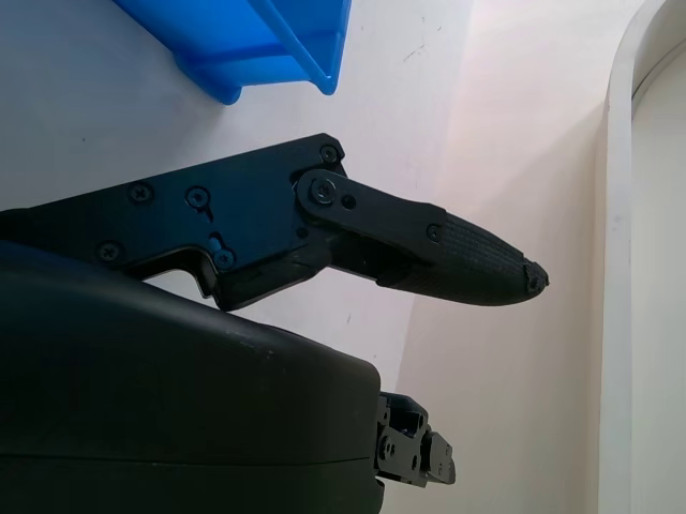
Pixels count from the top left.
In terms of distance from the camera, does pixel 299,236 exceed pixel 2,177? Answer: Nope.
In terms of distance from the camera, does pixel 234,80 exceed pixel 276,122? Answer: Nope.
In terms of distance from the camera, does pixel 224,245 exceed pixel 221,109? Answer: Nope.
